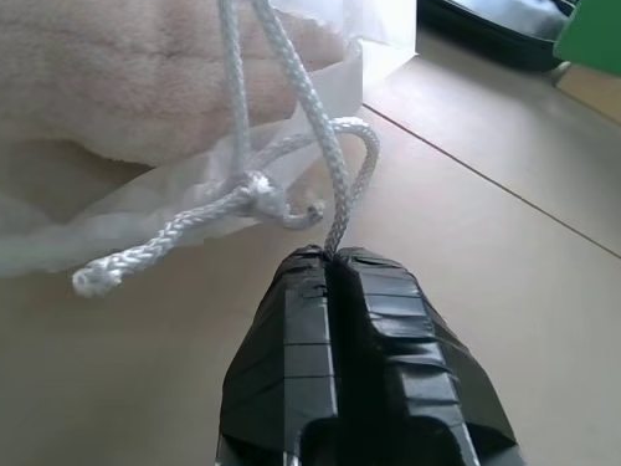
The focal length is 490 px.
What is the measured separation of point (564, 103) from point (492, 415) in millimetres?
311

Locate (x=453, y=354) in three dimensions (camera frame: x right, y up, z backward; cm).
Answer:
(1.8, -1.6, -6.5)

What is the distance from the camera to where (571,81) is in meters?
0.32

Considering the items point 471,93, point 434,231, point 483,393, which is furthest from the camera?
point 471,93

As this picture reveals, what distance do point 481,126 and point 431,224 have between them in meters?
0.10

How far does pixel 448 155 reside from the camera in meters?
0.23

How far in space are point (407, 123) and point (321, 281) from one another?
178 mm

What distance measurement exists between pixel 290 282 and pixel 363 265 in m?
0.01

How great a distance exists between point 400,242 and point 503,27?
0.624 feet

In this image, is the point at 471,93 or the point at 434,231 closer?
the point at 434,231

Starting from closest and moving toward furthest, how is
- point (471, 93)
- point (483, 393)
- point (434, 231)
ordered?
1. point (483, 393)
2. point (434, 231)
3. point (471, 93)

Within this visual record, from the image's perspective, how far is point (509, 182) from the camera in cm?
23.4

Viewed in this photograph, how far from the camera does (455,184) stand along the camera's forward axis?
21.8cm

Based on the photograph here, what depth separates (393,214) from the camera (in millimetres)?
191

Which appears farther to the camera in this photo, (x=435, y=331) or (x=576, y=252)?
(x=576, y=252)

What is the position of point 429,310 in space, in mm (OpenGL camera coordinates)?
(17, -11, -72)

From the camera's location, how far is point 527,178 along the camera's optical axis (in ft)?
0.80

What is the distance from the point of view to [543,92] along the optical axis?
1.048 ft

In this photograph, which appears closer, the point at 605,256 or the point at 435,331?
the point at 435,331

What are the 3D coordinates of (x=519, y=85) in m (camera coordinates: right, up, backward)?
(0.131, 0.093, -0.314)

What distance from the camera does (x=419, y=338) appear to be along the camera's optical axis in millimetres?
65

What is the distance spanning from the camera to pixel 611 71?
29.2cm

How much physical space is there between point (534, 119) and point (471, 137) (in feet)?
0.22
